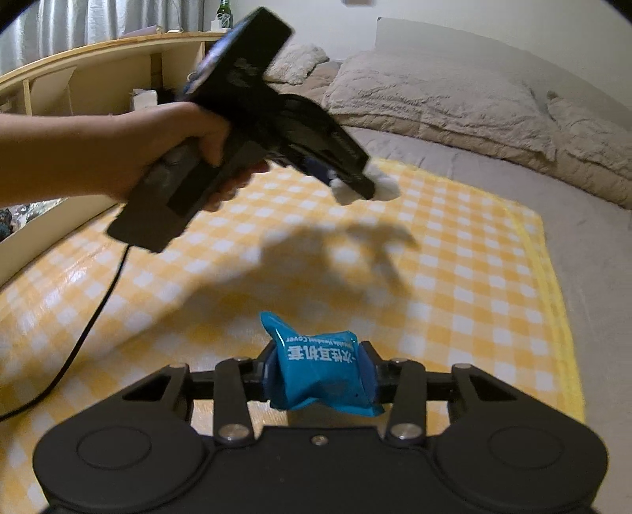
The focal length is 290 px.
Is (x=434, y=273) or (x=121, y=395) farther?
(x=434, y=273)

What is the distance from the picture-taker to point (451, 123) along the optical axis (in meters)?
0.67

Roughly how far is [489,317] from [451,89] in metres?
0.78

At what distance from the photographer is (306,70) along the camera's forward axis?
0.82 meters

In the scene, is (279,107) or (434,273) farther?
(434,273)

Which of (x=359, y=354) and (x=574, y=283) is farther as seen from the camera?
(x=574, y=283)

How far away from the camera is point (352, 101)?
2.385 ft

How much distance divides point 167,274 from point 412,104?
758 millimetres

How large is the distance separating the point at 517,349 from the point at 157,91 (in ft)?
4.64

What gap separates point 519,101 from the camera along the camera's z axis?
0.62 metres

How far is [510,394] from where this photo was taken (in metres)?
0.07

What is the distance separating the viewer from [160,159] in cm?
14.7

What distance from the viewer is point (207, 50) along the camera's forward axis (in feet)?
2.71

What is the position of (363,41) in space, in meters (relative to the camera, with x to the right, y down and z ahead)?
(0.161, -0.931, 0.894)

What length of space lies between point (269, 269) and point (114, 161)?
16.1 cm

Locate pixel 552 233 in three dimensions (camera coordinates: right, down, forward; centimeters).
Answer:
(36.4, -6.7, 36.1)

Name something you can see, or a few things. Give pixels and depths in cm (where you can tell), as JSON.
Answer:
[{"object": "blue packet", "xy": [320, 368], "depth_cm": 11.1}, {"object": "wad", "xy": [381, 186]}]

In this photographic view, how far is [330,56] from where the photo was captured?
978 millimetres
